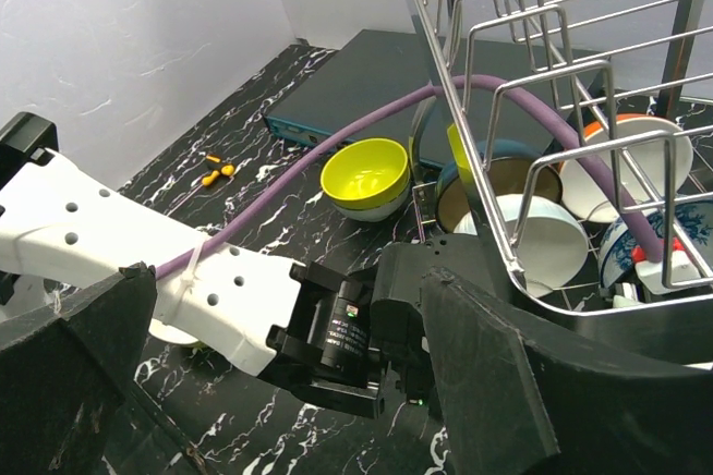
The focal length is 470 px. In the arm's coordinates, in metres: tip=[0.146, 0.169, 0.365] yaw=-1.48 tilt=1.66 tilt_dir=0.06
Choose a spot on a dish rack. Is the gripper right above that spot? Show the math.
Dish rack: pixel (676, 330)
Where the gripper would land: below the picture
Error right in the picture ≈ 0.123 m
Error up in the picture ≈ -0.004 m
Picture right, in the arm's axes = (cos(yaw), sin(yaw)) = (cos(-1.48), sin(-1.48)) = (0.091, -0.996)
Picture up, in the arm's axes = (-sin(yaw), cos(yaw)) = (0.996, 0.091)
Move = error right × picture right + error up × picture up = 0.123 × (0.091, -0.996) + (-0.004) × (0.996, 0.091) = (0.007, -0.123) m
New position = tip + move = (0.146, 0.169) + (0.007, -0.123) = (0.153, 0.046) m
Length of the move = √(0.007² + (-0.123)²) = 0.123 m
Lined up (within 0.02 m)? 0.123 ≥ 0.02, so no
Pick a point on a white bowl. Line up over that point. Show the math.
White bowl: pixel (554, 243)
Where the gripper would land: below the picture
Error right in the picture ≈ 0.154 m
Error up in the picture ≈ 0.184 m
Picture right, in the arm's axes = (cos(yaw), sin(yaw)) = (cos(-1.48), sin(-1.48)) = (0.091, -0.996)
Picture up, in the arm's axes = (-sin(yaw), cos(yaw)) = (0.996, 0.091)
Move = error right × picture right + error up × picture up = 0.154 × (0.091, -0.996) + 0.184 × (0.996, 0.091) = (0.197, -0.137) m
New position = tip + move = (0.146, 0.169) + (0.197, -0.137) = (0.343, 0.032) m
Length of the move = √(0.197² + (-0.137)²) = 0.240 m
Lined up to begin with (within 0.02 m)? 0.240 ≥ 0.02, so no
